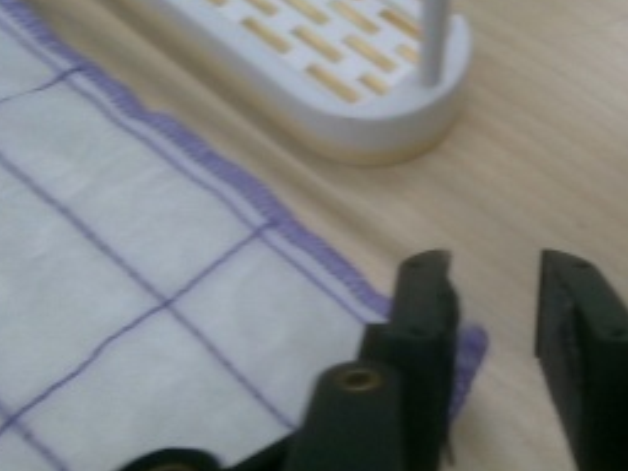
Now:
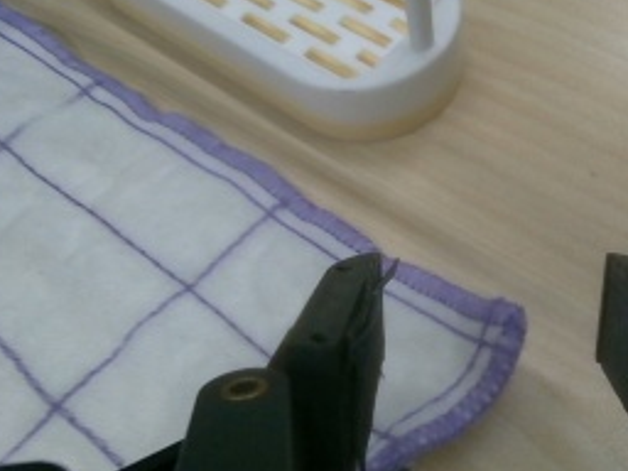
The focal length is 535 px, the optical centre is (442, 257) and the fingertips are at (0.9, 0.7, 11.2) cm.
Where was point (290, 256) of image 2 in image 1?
[277, 281]
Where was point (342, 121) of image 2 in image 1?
[341, 145]
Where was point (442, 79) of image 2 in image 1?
[445, 115]
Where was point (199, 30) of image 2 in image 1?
[197, 30]
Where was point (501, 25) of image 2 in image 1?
[503, 62]
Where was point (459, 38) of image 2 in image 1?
[466, 76]
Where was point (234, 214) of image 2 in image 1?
[220, 230]
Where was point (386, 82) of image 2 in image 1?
[392, 114]
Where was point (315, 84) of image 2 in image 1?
[318, 106]
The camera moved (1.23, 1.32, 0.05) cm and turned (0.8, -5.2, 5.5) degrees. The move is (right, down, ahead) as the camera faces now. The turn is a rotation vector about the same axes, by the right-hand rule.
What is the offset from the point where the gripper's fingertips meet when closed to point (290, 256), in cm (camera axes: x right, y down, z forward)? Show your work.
In image 1: (277, 281)
Lens distortion: small
Without the rotation = (277, 281) rotated by (-0.8, 5.2, -5.5) degrees = (332, 301)
Disparity in y = 301 - 256 = 45 px
Pixels from centre = 301 - 257 = 44 px
Depth = (focal length × move down - pixels from centre × move ahead) / disparity = (535 × 1.32 - 44 × 0.05) / 45 = (706.2 - 2.2) / 45 = 704 / 45 = 15.6 cm
Right of the camera = (x - centre x) × depth / focal length = (290 - 442) × 15.6 / 535 = -4.4 cm
Down from the camera = (y - centre y) × depth / focal length = (256 - 257) × 15.6 / 535 = 0.0 cm
From the fingertips = (right, down, depth) - fingertips = (-4.4, 0.0, 15.6) - (0.9, 0.7, 11.2) = (-5.3, -0.7, 4.4) cm
Would closing now pinch that exact spot? no
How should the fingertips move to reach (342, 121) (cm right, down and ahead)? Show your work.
In image 1: (341, 145)
Lens distortion: small
Without the rotation = (341, 145) rotated by (-0.8, 5.2, -5.5) degrees = (381, 162)
Disparity in y = 162 - 121 = 41 px
Pixels from centre = 162 - 257 = -95 px
Depth = (focal length × move down - pixels from centre × move ahead) / disparity = (535 × 1.32 - (-95) × 0.05) / 41 = (706.2 - (-4.75)) / 41 = 710.95 / 41 = 17.3 cm
Right of the camera = (x - centre x) × depth / focal length = (342 - 442) × 17.3 / 535 = -3.2 cm
Down from the camera = (y - centre y) × depth / focal length = (121 - 257) × 17.3 / 535 = -4.4 cm
From the fingertips = (right, down, depth) - fingertips = (-3.2, -4.4, 17.3) - (0.9, 0.7, 11.2) = (-4.1, -5.1, 6.1) cm
Would closing now pinch that exact spot? no
